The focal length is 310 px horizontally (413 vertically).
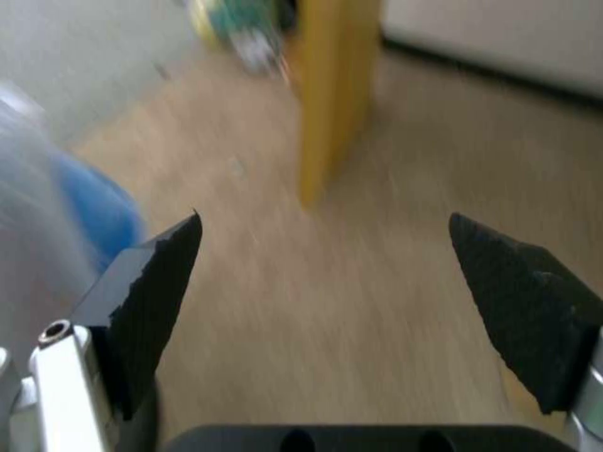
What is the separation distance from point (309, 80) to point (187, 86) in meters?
0.637

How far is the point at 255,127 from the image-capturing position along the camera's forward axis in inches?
33.36

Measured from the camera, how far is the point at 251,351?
48.4cm

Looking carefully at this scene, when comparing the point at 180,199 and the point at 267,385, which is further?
the point at 180,199

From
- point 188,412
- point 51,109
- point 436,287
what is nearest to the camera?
point 188,412

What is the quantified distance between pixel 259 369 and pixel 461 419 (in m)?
0.302

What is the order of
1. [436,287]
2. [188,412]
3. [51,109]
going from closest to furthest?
[188,412]
[436,287]
[51,109]

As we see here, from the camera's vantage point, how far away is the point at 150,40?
3.802 feet

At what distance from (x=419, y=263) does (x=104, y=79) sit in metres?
1.021

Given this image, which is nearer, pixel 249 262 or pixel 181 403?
pixel 181 403

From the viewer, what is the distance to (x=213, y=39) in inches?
40.19

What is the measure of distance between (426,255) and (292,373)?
327mm

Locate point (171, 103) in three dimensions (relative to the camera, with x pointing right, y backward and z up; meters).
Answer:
(-0.390, -0.902, 0.273)

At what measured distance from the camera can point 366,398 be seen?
451mm

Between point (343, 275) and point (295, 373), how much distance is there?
0.566 feet

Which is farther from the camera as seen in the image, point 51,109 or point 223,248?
point 51,109

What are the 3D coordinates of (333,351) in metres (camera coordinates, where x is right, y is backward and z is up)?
(0.049, -0.489, -0.151)

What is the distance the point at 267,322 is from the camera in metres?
0.513

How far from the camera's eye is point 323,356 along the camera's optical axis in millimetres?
485

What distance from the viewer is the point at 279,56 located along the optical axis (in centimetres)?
100.4

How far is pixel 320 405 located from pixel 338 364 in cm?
5.7

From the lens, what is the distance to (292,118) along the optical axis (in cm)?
88.0

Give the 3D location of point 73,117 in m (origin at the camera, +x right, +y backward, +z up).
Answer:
(-0.634, -0.839, 0.226)
